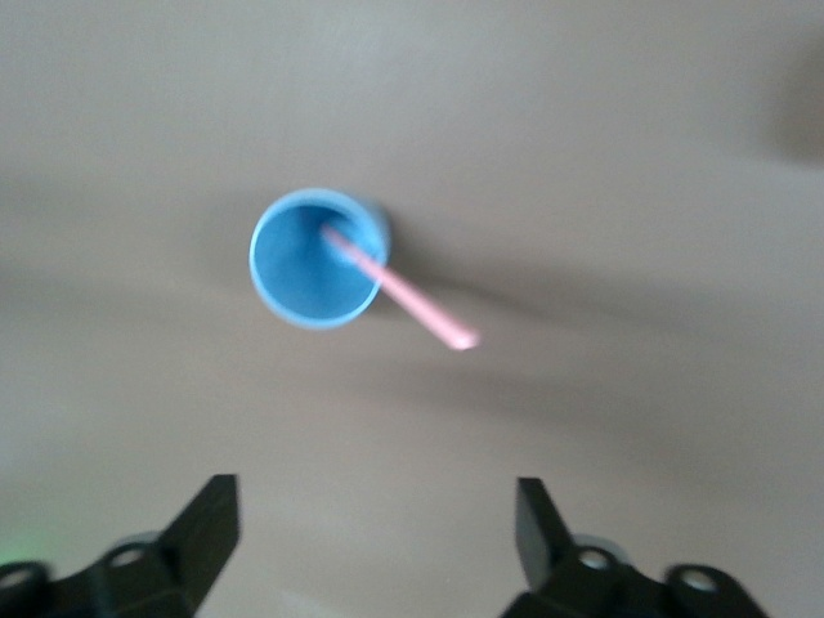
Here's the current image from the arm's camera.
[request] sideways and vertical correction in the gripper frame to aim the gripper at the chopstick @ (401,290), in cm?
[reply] Right 0.4 cm / up 5.8 cm
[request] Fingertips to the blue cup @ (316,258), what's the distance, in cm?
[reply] 24.9 cm
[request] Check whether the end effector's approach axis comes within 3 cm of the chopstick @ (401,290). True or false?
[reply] False
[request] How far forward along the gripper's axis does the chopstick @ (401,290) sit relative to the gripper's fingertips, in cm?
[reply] 11.6 cm
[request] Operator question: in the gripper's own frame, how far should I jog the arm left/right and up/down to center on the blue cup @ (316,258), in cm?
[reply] Left 6.3 cm / up 7.4 cm
